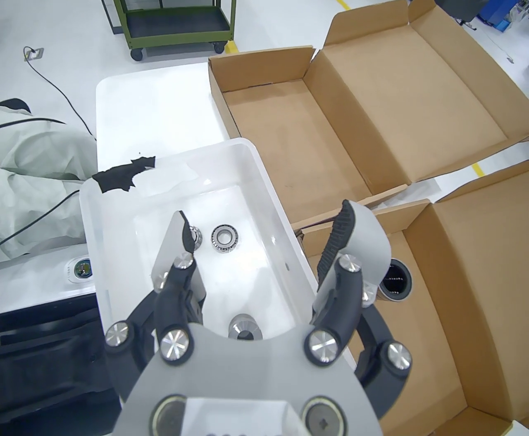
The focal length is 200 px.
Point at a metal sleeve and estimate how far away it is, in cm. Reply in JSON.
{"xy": [246, 325], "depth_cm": 21.2}
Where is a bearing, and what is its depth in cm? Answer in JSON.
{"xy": [224, 238], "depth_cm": 28.5}
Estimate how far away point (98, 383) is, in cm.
44.2
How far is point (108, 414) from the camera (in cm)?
43.6
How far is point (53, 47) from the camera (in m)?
1.152
